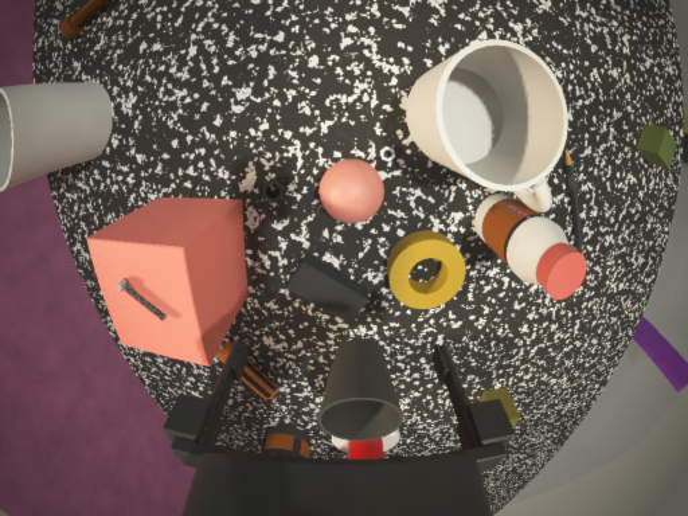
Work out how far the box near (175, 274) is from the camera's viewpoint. Estimated at 14.0 cm.
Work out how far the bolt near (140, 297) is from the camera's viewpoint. Estimated at 14.3 cm.
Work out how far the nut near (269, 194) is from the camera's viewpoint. Estimated at 21.0 cm.
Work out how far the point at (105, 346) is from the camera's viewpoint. Estimated at 47.0 cm.
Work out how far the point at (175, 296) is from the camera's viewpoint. Estimated at 14.6 cm.
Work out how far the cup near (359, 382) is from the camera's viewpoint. Estimated at 21.4 cm.
